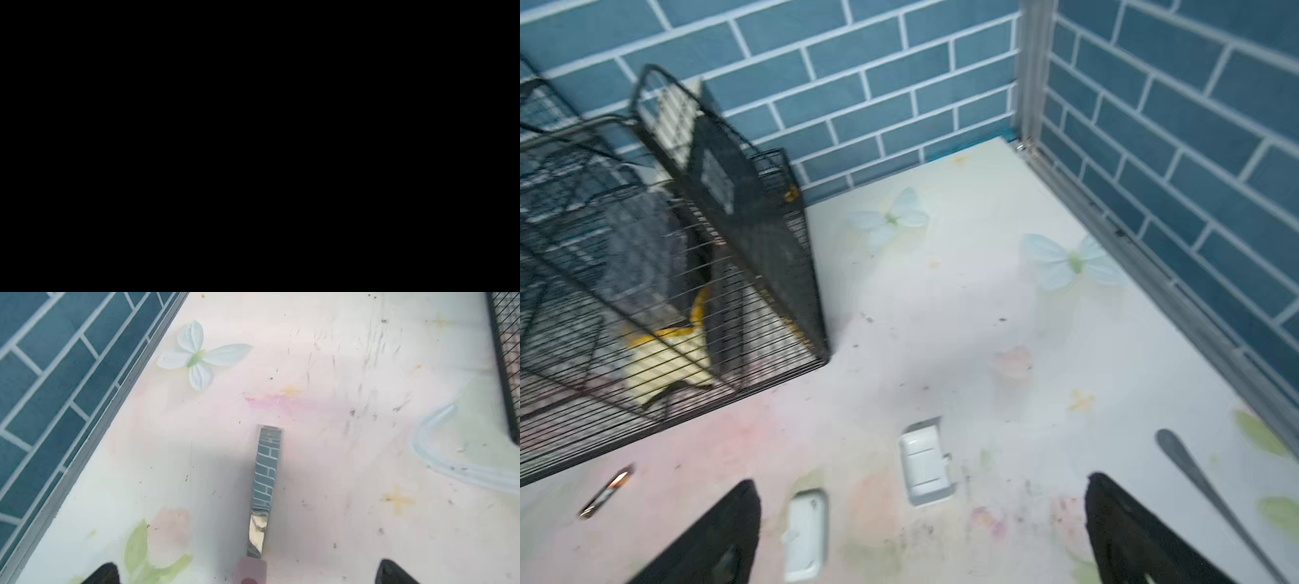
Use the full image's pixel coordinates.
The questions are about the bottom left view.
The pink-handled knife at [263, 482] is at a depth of 0.23 m.
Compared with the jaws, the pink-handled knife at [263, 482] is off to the right.
